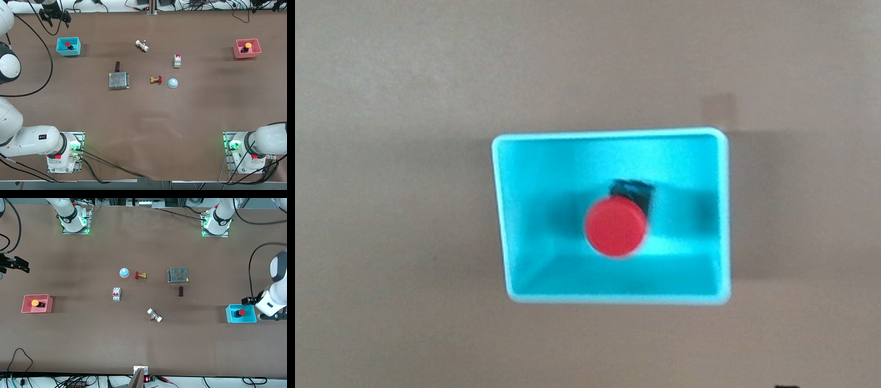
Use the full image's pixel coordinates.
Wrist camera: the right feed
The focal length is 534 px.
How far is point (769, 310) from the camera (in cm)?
40.7
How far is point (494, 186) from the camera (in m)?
0.412
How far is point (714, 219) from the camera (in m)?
0.397
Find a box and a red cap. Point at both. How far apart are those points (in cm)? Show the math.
Box: pixel (611, 149), depth ≈ 39.5 cm
Red cap: pixel (616, 227), depth ≈ 32.6 cm
Gap across the image ≈ 5.5 cm
Depth gap = 39.5 − 32.6 = 6.9 cm
Distance = √(gap across the image² + depth gap²) = √(5.5² + 6.9²) = 8.8 cm
